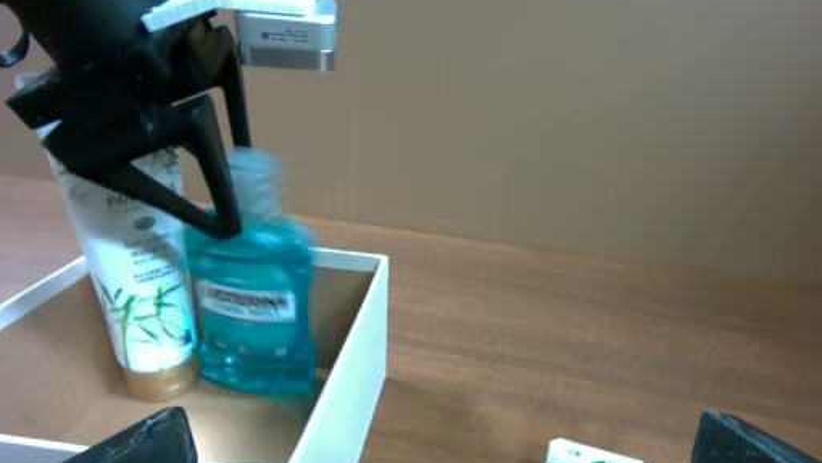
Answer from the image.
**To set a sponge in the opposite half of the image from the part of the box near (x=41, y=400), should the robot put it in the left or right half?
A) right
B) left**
A)

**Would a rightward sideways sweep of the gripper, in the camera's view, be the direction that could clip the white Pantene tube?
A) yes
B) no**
B)

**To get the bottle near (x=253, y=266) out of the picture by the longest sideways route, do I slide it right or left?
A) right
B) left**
A)

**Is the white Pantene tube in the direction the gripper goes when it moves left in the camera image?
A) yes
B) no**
A)

